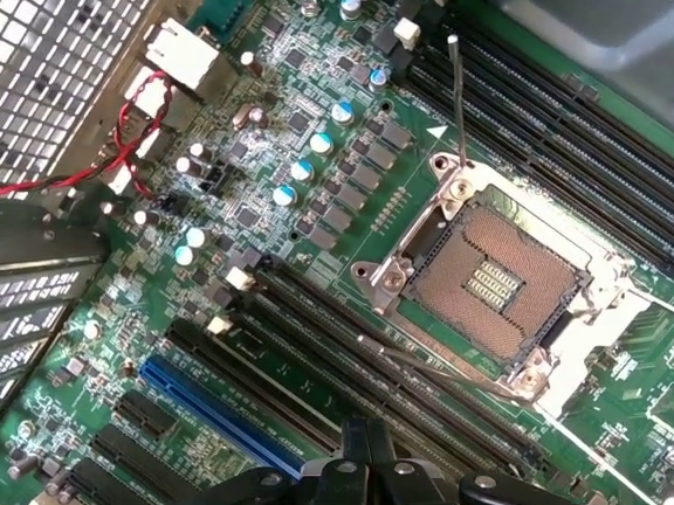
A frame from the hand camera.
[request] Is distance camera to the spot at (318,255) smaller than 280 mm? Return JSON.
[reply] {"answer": true}
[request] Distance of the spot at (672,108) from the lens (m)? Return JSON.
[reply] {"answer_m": 0.177}
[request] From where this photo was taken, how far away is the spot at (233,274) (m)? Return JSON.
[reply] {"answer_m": 0.182}
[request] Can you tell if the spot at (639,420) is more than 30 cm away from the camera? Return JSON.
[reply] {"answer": false}
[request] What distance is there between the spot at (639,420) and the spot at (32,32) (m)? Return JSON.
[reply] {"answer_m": 0.260}
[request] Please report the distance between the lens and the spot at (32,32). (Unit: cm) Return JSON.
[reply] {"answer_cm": 12.5}
